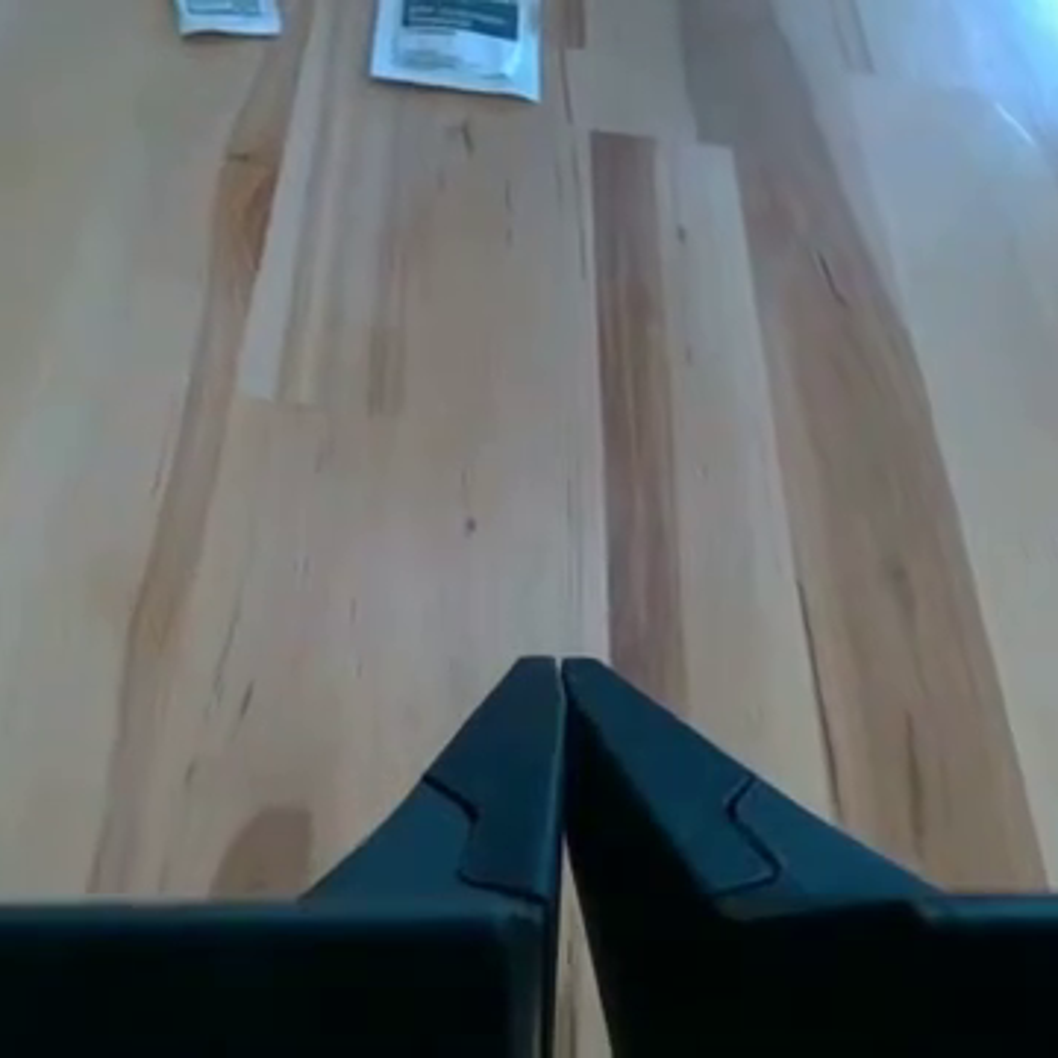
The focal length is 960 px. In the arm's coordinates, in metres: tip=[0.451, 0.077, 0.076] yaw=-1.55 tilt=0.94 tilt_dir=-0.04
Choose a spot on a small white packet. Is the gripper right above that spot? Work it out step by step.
Small white packet: pixel (456, 45)
Spot straight below the gripper: (499, 866)
Error right in the picture ≈ -0.012 m
Error up in the picture ≈ 0.245 m
Picture right, in the arm's axes = (cos(yaw), sin(yaw)) = (cos(-1.55), sin(-1.55)) = (0.021, -1.000)
Picture up, in the arm's axes = (-sin(yaw), cos(yaw)) = (1.000, 0.021)
Move = error right × picture right + error up × picture up = -0.012 × (0.021, -1.000) + 0.245 × (1.000, 0.021) = (0.245, 0.017) m
New position = tip + move = (0.451, 0.077) + (0.245, 0.017) = (0.696, 0.094) m
Length of the move = √(0.245² + 0.017²) = 0.246 m
Lined up (within 0.02 m)? 0.246 ≥ 0.02, so no
